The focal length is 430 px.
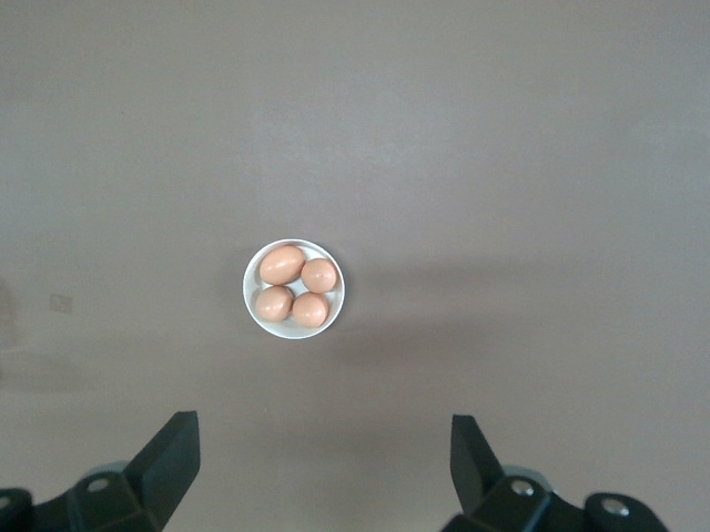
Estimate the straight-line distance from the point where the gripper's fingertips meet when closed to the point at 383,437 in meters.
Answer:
0.445

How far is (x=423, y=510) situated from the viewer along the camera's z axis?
1.925ft

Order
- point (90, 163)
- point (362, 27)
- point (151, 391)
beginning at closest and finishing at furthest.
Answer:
point (362, 27), point (90, 163), point (151, 391)

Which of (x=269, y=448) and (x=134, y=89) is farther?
(x=269, y=448)

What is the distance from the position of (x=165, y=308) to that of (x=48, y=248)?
0.558 ft

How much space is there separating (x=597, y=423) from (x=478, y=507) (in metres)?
0.565

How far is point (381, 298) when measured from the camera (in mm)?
547

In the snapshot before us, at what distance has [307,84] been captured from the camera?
1.677 feet

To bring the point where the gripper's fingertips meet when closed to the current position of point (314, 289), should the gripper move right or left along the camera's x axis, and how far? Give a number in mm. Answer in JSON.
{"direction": "left", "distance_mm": 40}

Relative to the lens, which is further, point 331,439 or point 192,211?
point 331,439

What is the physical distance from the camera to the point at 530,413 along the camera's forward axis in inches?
22.14

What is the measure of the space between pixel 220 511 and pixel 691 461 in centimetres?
64.2

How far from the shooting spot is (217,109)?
0.519m

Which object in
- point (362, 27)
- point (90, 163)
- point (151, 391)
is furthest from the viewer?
point (151, 391)

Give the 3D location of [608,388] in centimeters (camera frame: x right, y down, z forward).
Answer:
(32.6, 15.7, 55.4)

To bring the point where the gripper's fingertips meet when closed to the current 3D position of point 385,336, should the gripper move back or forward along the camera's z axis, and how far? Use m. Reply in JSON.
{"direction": "forward", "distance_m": 0.390}

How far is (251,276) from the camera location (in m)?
0.515

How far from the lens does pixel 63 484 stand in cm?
59.9

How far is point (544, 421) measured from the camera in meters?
0.563

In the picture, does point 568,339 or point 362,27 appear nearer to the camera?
point 362,27

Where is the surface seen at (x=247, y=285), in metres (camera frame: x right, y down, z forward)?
(-0.132, 0.021, 0.515)

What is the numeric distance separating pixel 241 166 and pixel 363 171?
5.92 inches

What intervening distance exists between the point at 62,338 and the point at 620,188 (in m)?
0.741

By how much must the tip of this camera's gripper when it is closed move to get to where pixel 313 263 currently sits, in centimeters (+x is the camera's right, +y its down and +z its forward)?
(-4.1, -6.5, 34.1)

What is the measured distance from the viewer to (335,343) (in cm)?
55.7

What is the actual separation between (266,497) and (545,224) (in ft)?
1.706

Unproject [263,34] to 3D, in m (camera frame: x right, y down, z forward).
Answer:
(-0.112, -0.276, 0.504)
